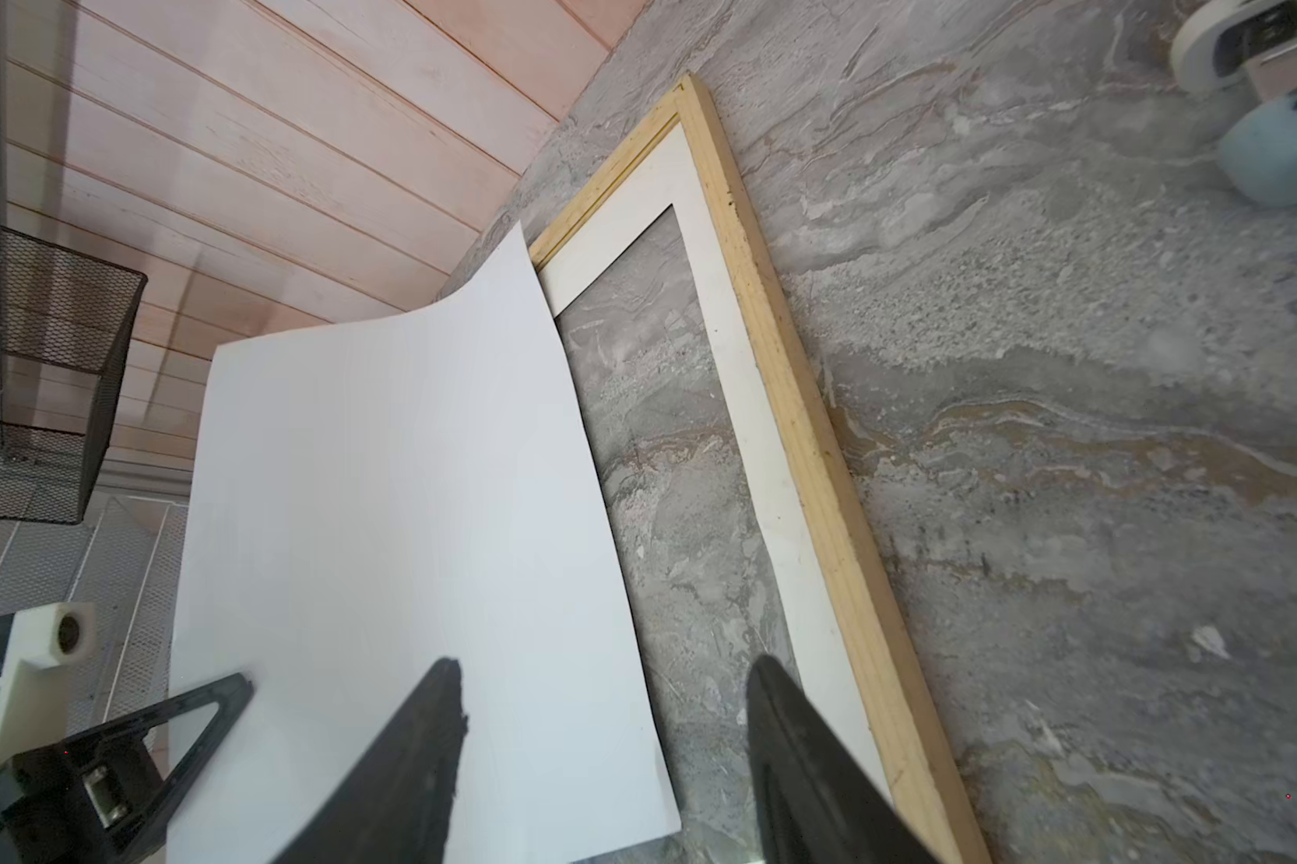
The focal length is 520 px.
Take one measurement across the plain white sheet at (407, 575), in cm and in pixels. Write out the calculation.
Actual size ≈ 27.3 cm
Edge pixels: (175, 631), (609, 528)
Apparent size = sqrt((609 - 175)^2 + (631 - 528)^2) = 446 px
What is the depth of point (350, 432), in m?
0.390
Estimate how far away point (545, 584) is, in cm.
30.8
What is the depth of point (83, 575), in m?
0.628
